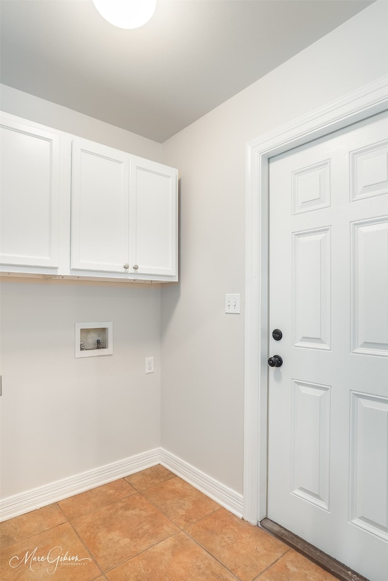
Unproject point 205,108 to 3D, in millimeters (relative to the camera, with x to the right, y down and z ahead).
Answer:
(74, -1145, 2125)

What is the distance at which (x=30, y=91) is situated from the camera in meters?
1.96

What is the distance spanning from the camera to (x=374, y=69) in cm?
138

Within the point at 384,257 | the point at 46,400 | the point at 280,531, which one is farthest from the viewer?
the point at 46,400

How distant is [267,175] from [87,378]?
1659 millimetres

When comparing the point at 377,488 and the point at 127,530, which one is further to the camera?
the point at 127,530

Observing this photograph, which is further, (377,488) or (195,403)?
(195,403)

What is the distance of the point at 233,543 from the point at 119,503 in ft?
2.35

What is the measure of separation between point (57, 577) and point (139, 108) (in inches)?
97.3

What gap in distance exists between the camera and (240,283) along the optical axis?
6.29 ft

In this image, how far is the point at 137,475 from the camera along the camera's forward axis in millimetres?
2322

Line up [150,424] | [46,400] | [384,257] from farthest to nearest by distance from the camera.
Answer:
[150,424] > [46,400] > [384,257]

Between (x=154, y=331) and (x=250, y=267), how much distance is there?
1.03 metres

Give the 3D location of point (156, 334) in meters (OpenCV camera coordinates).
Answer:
(-0.28, 0.33, 2.55)

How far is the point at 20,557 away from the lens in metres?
1.55

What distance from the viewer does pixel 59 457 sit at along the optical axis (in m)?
2.06

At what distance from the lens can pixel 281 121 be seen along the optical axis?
5.68ft

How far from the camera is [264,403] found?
182 cm

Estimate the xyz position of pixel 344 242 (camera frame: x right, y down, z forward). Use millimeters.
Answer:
(676, -218, 1524)

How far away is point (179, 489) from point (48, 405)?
0.98 m

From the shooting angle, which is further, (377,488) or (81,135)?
(81,135)

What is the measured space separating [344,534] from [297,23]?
2254 millimetres

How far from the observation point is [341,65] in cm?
149
